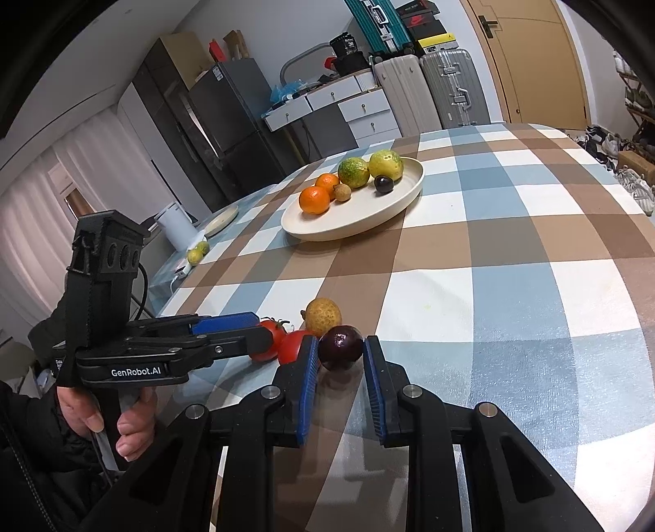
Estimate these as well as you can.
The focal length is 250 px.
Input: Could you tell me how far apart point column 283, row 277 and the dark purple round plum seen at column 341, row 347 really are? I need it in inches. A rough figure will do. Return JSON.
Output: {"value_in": 6}
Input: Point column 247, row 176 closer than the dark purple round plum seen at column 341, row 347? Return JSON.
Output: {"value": false}
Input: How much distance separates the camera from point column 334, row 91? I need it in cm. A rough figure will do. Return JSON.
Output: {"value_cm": 136}
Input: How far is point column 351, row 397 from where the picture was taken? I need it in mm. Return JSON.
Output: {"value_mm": 136}
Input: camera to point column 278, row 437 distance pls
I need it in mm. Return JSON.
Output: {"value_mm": 65}
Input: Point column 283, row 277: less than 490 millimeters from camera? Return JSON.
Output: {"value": true}
